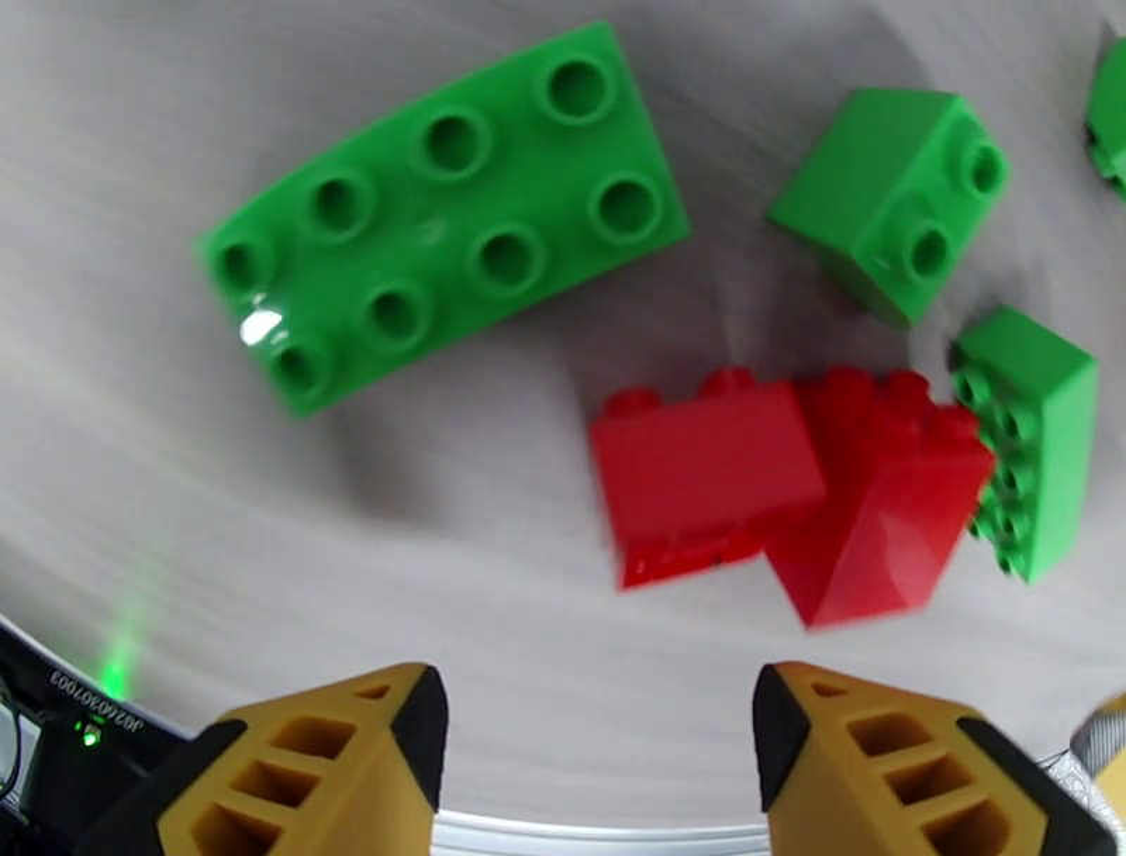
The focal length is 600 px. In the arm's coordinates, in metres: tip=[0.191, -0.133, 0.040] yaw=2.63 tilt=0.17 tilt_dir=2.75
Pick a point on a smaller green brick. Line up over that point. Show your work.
Smaller green brick: at (895, 197)
Going straight down, the gripper lands at: (559, 568)
Error right in the picture ≈ 0.043 m
Error up in the picture ≈ 0.080 m
Picture right, in the arm's axes = (cos(yaw), sin(yaw)) = (cos(2.63), sin(2.63)) = (-0.872, 0.490)
Picture up, in the arm's axes = (-sin(yaw), cos(yaw)) = (-0.490, -0.872)
Move = error right × picture right + error up × picture up = 0.043 × (-0.872, 0.490) + 0.080 × (-0.490, -0.872) = (-0.077, -0.049) m
Target = tip + move = (0.191, -0.133) + (-0.077, -0.049) = (0.114, -0.182) m
Distance to move = √((-0.077)² + (-0.049)²) = 0.091 m
Lined up to begin with (within 0.02 m)? 0.091 ≥ 0.02, so no
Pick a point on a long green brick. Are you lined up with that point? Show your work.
Long green brick: at (444, 211)
Going straight down, the gripper lands at: (559, 568)
Error right in the picture ≈ -0.017 m
Error up in the picture ≈ 0.075 m
Picture right, in the arm's axes = (cos(yaw), sin(yaw)) = (cos(2.63), sin(2.63)) = (-0.872, 0.490)
Picture up, in the arm's axes = (-sin(yaw), cos(yaw)) = (-0.490, -0.872)
Move = error right × picture right + error up × picture up = -0.017 × (-0.872, 0.490) + 0.075 × (-0.490, -0.872) = (-0.022, -0.074) m
Target = tip + move = (0.191, -0.133) + (-0.022, -0.074) = (0.169, -0.207) m
Distance to move = √((-0.022)² + (-0.074)²) = 0.077 m
Lined up (within 0.02 m)? 0.077 ≥ 0.02, so no
